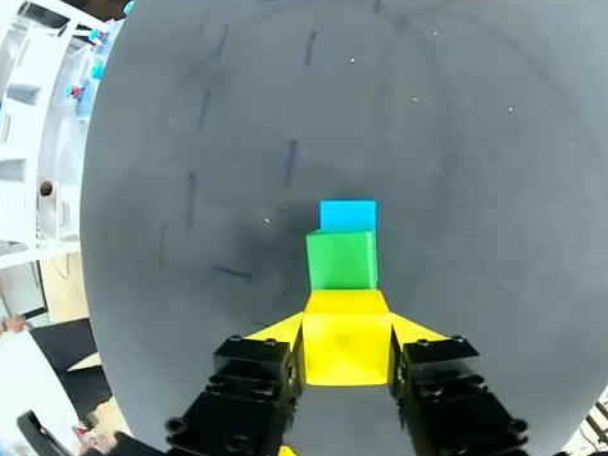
further back: pixel 377,67 or the green cube @ 341,260: Pixel 377,67.
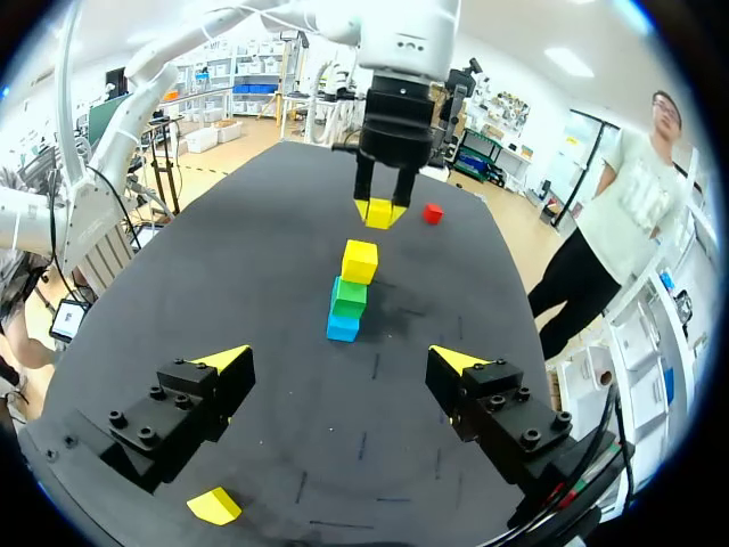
further back: pixel 261,162 or pixel 179,203: Pixel 179,203.
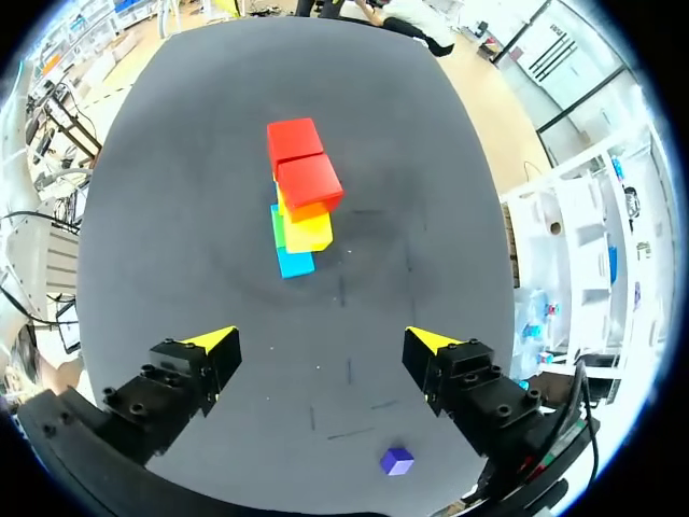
further back: pixel 487,97 or pixel 410,236: Pixel 487,97.
